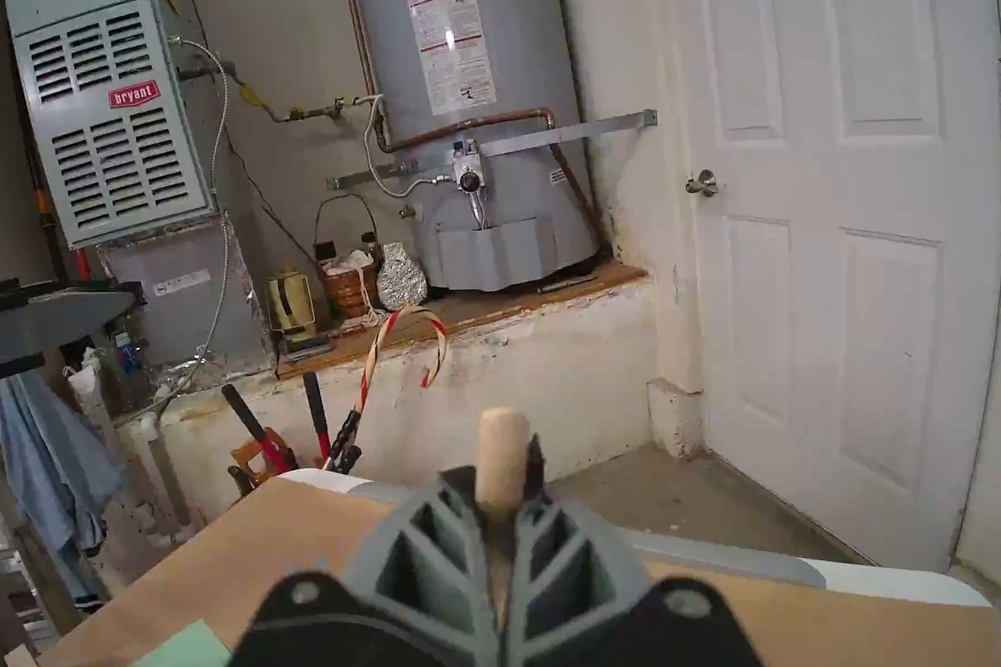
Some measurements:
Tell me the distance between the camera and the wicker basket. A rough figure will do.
The camera depth at the wicker basket is 67 inches.

